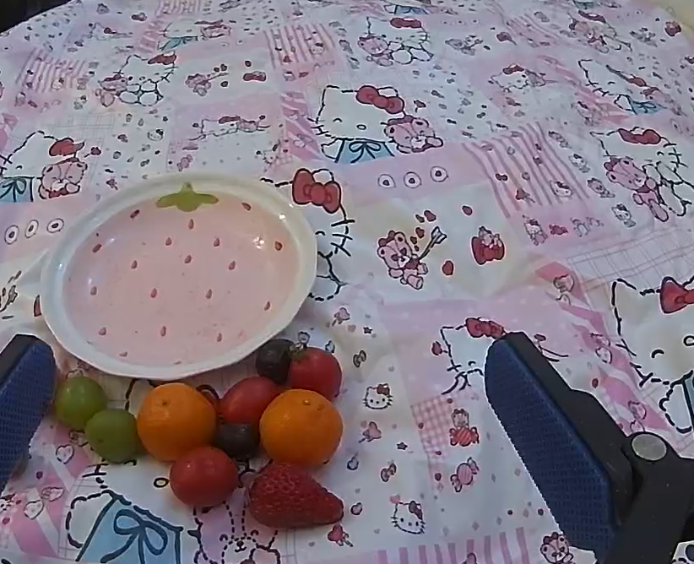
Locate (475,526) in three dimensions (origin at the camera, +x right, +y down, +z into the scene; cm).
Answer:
(6.5, 12.0, 22.8)

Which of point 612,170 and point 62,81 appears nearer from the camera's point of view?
point 612,170

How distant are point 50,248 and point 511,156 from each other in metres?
0.388

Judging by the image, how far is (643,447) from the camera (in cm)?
7.6

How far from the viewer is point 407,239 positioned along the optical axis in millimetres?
381

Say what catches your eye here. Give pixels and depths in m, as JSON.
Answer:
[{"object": "strawberry", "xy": [292, 496], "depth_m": 0.228}]

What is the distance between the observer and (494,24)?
0.632 metres

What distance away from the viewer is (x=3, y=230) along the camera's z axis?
0.374 meters

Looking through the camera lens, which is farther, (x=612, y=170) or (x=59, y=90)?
(x=59, y=90)

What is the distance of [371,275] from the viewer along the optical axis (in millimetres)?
369

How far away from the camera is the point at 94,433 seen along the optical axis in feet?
0.845

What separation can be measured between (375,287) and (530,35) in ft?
1.564

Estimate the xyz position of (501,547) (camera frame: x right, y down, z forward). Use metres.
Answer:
(0.077, 0.129, 0.219)

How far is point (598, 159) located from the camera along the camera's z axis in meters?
0.418

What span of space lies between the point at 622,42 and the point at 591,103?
0.763 feet

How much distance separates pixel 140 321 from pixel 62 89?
37.3cm

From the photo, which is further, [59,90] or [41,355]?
[59,90]

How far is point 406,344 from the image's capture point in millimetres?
311
